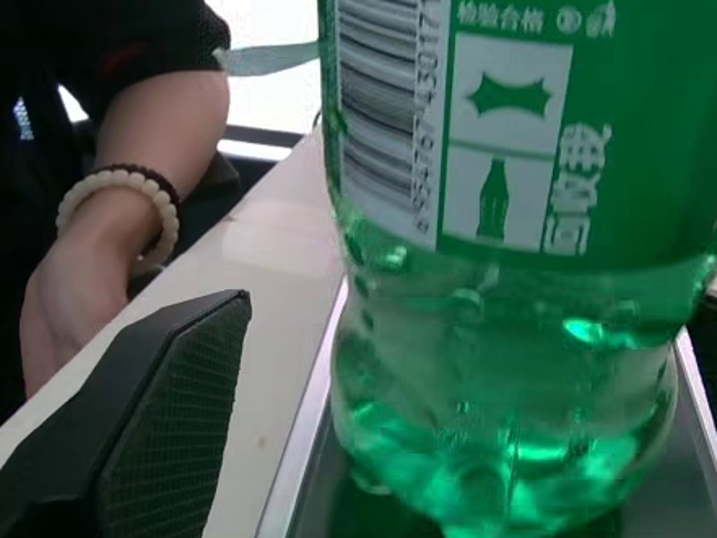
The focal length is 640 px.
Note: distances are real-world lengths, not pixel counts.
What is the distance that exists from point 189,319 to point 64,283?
32.3 cm

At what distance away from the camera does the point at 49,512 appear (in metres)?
0.058

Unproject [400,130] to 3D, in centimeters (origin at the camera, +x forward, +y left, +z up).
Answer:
(7.0, -0.5, 1.5)

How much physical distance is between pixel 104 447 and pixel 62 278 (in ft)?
1.131

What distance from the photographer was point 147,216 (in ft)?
1.373

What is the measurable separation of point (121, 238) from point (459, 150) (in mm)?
369

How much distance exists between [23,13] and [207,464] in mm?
461

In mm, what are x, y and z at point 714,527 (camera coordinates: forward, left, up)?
(113, -65, -47)

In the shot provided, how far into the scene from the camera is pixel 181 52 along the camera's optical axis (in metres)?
0.500

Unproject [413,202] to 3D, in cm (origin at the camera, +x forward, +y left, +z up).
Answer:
(7.4, -0.6, 0.8)

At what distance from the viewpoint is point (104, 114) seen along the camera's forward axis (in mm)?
504

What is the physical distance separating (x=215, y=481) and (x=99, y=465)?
3.1 cm

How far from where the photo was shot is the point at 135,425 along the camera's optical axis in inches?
2.57

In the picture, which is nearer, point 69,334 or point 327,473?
point 327,473

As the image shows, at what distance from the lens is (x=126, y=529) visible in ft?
0.205

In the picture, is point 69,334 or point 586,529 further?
point 69,334

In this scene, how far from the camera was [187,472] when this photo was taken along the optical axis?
78 millimetres

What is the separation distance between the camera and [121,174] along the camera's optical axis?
1.364 ft

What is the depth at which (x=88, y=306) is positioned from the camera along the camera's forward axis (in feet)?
1.199

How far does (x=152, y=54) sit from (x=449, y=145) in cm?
47.7

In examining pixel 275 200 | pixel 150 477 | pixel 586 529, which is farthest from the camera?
pixel 275 200

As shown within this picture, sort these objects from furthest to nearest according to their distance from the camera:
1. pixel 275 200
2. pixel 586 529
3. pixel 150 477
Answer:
pixel 275 200 → pixel 586 529 → pixel 150 477
